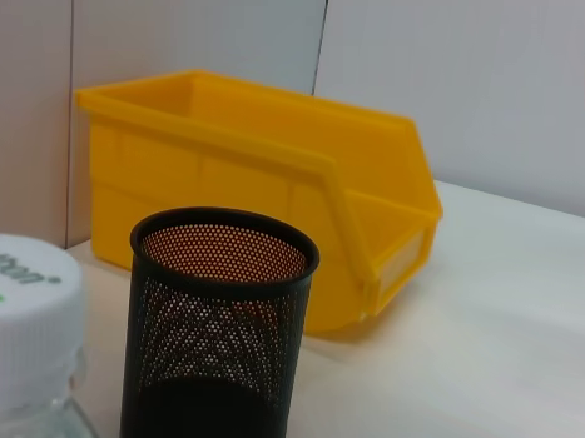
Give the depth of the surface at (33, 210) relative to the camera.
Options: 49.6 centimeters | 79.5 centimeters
49.6 centimeters
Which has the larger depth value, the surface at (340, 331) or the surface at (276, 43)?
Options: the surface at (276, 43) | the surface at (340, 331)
the surface at (276, 43)
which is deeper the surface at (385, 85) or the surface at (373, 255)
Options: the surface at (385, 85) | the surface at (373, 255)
the surface at (385, 85)
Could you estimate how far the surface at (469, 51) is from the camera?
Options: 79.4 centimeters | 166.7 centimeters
79.4 centimeters
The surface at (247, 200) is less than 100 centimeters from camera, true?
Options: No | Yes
Yes
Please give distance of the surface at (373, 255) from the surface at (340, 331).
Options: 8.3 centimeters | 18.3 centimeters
8.3 centimeters
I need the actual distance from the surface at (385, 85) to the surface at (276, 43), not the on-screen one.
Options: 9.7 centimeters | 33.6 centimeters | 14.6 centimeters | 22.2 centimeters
14.6 centimeters
